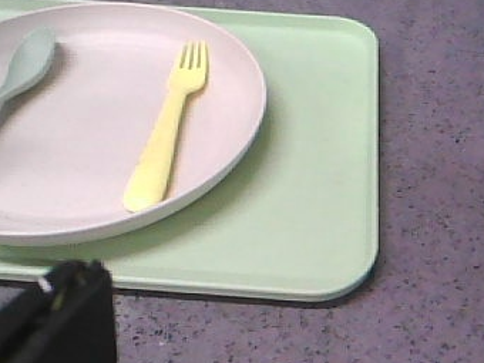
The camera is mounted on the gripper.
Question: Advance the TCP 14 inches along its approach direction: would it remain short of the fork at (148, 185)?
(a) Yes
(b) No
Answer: b

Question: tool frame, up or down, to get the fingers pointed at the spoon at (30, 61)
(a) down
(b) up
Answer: a

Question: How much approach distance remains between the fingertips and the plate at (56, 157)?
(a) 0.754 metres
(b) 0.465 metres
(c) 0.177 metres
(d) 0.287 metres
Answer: d

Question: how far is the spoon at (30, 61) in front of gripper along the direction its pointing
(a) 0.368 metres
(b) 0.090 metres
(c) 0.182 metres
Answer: a

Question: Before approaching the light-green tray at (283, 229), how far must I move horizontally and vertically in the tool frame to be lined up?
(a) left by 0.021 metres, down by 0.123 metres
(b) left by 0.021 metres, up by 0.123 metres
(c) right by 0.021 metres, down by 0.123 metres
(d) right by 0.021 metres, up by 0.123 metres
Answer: a

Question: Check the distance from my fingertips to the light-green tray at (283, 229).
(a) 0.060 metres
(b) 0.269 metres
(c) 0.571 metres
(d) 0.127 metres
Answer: b

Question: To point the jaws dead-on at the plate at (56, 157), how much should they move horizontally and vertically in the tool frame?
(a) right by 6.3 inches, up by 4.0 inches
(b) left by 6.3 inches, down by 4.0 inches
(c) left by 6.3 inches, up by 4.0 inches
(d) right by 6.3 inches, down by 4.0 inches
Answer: b

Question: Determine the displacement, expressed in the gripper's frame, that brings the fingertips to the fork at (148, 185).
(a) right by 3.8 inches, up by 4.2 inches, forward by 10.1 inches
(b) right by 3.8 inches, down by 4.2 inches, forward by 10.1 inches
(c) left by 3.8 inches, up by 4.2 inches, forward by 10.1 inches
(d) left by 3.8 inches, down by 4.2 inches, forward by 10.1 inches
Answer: d

